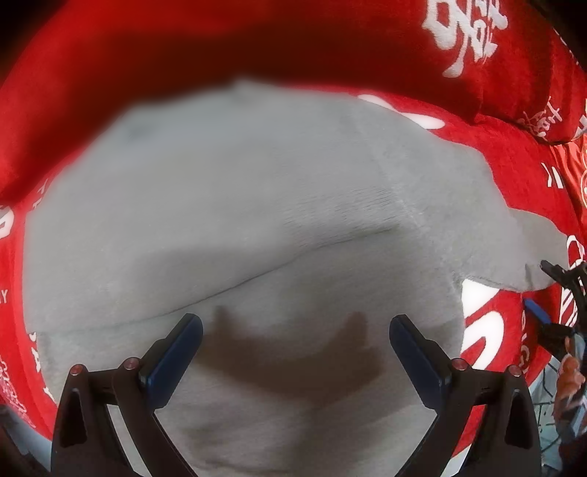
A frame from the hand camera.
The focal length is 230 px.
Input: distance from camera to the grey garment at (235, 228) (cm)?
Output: 14.6 cm
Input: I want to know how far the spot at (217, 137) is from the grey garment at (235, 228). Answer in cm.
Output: 8.5 cm
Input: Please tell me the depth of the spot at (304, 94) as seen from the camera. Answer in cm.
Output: 17.8 cm
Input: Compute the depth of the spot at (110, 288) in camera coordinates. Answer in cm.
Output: 12.9 cm
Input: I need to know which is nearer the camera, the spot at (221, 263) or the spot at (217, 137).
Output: the spot at (221, 263)
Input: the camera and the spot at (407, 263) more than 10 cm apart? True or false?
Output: true
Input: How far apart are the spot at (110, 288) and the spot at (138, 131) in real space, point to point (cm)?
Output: 14.7 cm
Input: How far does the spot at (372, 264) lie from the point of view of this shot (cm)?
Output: 14.5 cm
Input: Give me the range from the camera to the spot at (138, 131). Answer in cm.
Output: 15.9 cm
